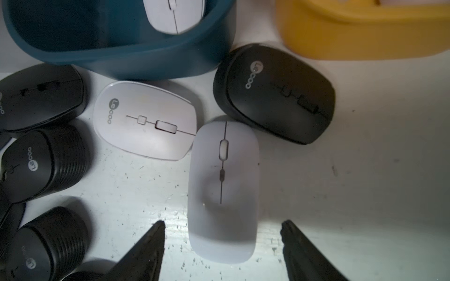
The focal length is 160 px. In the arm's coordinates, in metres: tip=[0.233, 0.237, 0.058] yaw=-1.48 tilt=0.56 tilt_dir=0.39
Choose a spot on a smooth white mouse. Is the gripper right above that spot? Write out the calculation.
Smooth white mouse: at (224, 173)
Where the gripper would land: (230, 213)
Error right in the image ≈ -0.006 m
Error up in the image ≈ 0.028 m
Image right, in the arm's axes = (cos(yaw), sin(yaw)) = (cos(-1.48), sin(-1.48)) = (0.091, -0.996)
Image up, in the arm's axes = (-sin(yaw), cos(yaw)) = (0.996, 0.091)
Move = error right × image right + error up × image up = -0.006 × (0.091, -0.996) + 0.028 × (0.996, 0.091) = (0.027, 0.009) m
New position = tip + move = (0.233, 0.237) + (0.027, 0.009) = (0.260, 0.246) m
Length of the move = √(0.027² + 0.009²) = 0.028 m
Lined up (within 0.02 m)? 0.028 ≥ 0.02, so no
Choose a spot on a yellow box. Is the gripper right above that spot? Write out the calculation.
Yellow box: at (327, 29)
Where the gripper would land: (230, 213)
Error right in the image ≈ 0.060 m
Error up in the image ≈ 0.110 m
Image right, in the arm's axes = (cos(yaw), sin(yaw)) = (cos(-1.48), sin(-1.48)) = (0.091, -0.996)
Image up, in the arm's axes = (-sin(yaw), cos(yaw)) = (0.996, 0.091)
Move = error right × image right + error up × image up = 0.060 × (0.091, -0.996) + 0.110 × (0.996, 0.091) = (0.115, -0.050) m
New position = tip + move = (0.233, 0.237) + (0.115, -0.050) = (0.348, 0.187) m
Length of the move = √(0.115² + (-0.050)²) = 0.125 m
Lined up (within 0.02 m)? 0.125 ≥ 0.02, so no
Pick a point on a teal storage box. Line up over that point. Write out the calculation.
Teal storage box: at (100, 35)
Where the gripper would land: (230, 213)
Error right in the image ≈ -0.136 m
Error up in the image ≈ 0.152 m
Image right, in the arm's axes = (cos(yaw), sin(yaw)) = (cos(-1.48), sin(-1.48)) = (0.091, -0.996)
Image up, in the arm's axes = (-sin(yaw), cos(yaw)) = (0.996, 0.091)
Move = error right × image right + error up × image up = -0.136 × (0.091, -0.996) + 0.152 × (0.996, 0.091) = (0.139, 0.149) m
New position = tip + move = (0.233, 0.237) + (0.139, 0.149) = (0.372, 0.386) m
Length of the move = √(0.139² + 0.149²) = 0.204 m
Lined up already (within 0.02 m)? 0.204 ≥ 0.02, so no
